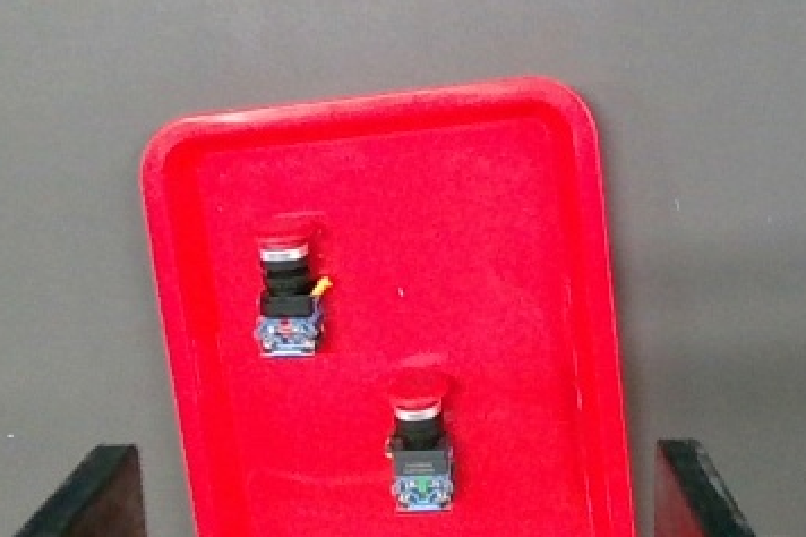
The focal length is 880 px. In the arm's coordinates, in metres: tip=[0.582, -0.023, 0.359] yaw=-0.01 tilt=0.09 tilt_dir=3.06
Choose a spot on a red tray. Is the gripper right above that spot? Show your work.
Red tray: at (453, 202)
Where the gripper would land: (497, 222)
Offset right in the picture ≈ -0.025 m
Offset up in the picture ≈ 0.013 m
Picture right, in the arm's axes = (cos(yaw), sin(yaw)) = (cos(-0.01), sin(-0.01)) = (1.000, -0.010)
Picture up, in the arm's axes = (-sin(yaw), cos(yaw)) = (0.010, 1.000)
Move = offset right * picture right + offset up * picture up = -0.025 * (1.000, -0.010) + 0.013 * (0.010, 1.000) = (-0.025, 0.013) m
Target = tip + move = (0.582, -0.023) + (-0.025, 0.013) = (0.557, -0.010) m
Distance to move = sqrt((-0.025)^2 + 0.013^2) = 0.028 m
Lined up (within 0.02 m)? 0.028 >= 0.02, so no
